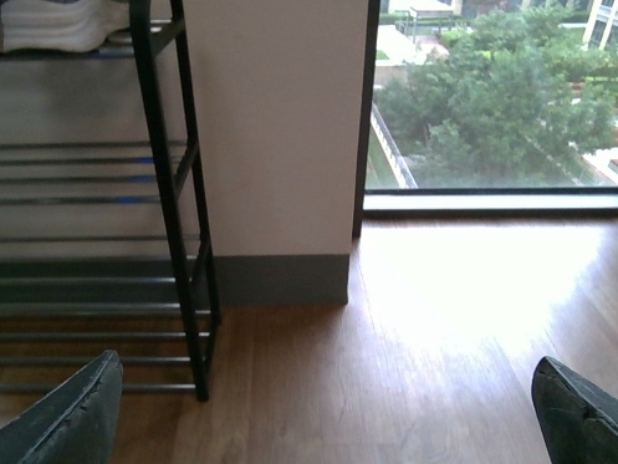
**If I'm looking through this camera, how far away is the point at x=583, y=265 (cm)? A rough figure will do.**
104 cm

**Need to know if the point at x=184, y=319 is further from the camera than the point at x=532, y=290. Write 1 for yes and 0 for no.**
0

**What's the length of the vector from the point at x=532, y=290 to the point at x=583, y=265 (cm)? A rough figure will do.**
16 cm

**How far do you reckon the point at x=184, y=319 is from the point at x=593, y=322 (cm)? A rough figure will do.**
72 cm

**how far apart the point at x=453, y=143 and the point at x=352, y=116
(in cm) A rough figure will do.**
57 cm

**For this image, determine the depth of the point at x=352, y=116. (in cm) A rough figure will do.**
72 cm

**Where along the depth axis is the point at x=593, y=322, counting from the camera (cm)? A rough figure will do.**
89 cm

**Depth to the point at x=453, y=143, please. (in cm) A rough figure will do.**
121 cm

